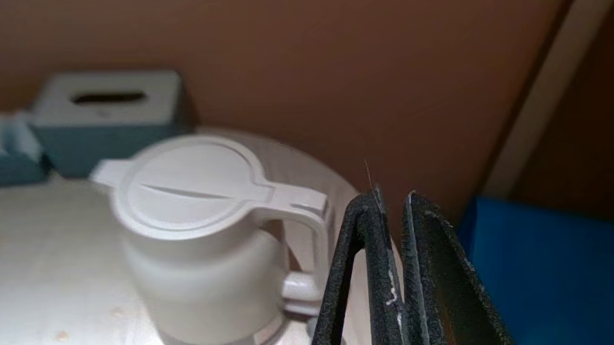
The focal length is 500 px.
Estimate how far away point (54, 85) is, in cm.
64.8
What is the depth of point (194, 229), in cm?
37.2
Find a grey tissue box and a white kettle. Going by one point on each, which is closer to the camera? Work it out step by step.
Grey tissue box: pixel (107, 112), depth ≈ 61.7 cm
White kettle: pixel (197, 199), depth ≈ 38.5 cm
Comparison: 38.5 < 61.7
Answer: white kettle
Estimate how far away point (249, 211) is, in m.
0.379
